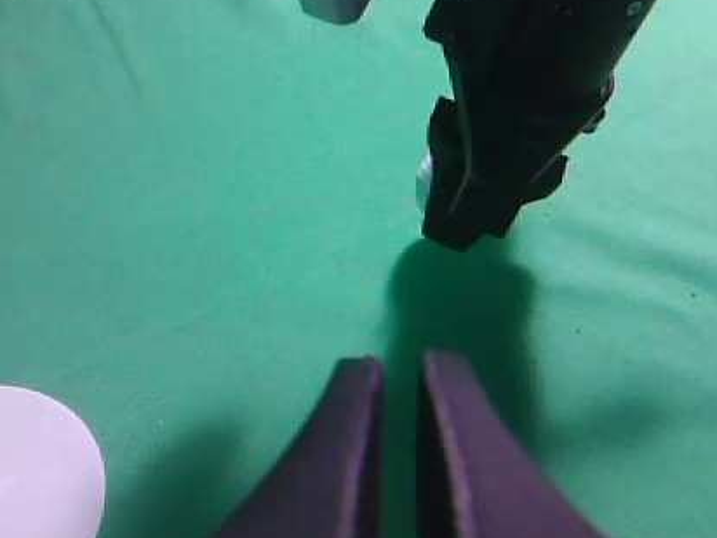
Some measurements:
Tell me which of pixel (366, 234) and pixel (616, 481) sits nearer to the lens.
pixel (616, 481)
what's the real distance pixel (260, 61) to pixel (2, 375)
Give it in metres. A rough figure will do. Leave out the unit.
0.24
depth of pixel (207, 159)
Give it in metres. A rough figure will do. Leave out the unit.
0.47
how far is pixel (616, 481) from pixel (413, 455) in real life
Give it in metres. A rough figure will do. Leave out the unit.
0.08
